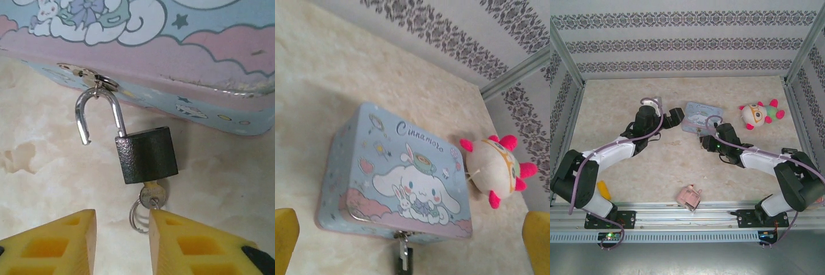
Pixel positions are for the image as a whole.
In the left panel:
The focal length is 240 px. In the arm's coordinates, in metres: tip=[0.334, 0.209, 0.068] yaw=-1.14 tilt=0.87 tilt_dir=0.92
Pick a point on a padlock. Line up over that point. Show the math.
Padlock: pixel (145, 155)
Going straight down, the gripper lands at: (169, 214)
Gap right in the picture ≈ -0.004 m
Gap up in the picture ≈ 0.032 m
Picture right, in the arm's axes = (cos(yaw), sin(yaw)) = (cos(-1.14), sin(-1.14)) = (0.418, -0.909)
Picture up, in the arm's axes = (-sin(yaw), cos(yaw)) = (0.909, 0.418)
Move = gap right × picture right + gap up × picture up = -0.004 × (0.418, -0.909) + 0.032 × (0.909, 0.418) = (0.027, 0.017) m
Target = tip + move = (0.334, 0.209) + (0.027, 0.017) = (0.361, 0.226) m
Length of the move = √(0.027² + 0.017²) = 0.032 m
Lined up before moving (within 0.02 m)? 0.032 ≥ 0.02, so no
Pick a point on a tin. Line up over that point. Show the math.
Tin: pixel (220, 73)
Going straight down, the gripper lands at: (169, 214)
Gap right in the picture ≈ 0.042 m
Gap up in the picture ≈ 0.044 m
Picture right, in the arm's axes = (cos(yaw), sin(yaw)) = (cos(-1.14), sin(-1.14)) = (0.418, -0.909)
Picture up, in the arm's axes = (-sin(yaw), cos(yaw)) = (0.909, 0.418)
Move = gap right × picture right + gap up × picture up = 0.042 × (0.418, -0.909) + 0.044 × (0.909, 0.418) = (0.058, -0.020) m
Target = tip + move = (0.334, 0.209) + (0.058, -0.020) = (0.392, 0.189) m
Length of the move = √(0.058² + (-0.020)²) = 0.061 m
Lined up before moving (within 0.02 m)? 0.061 ≥ 0.02, so no
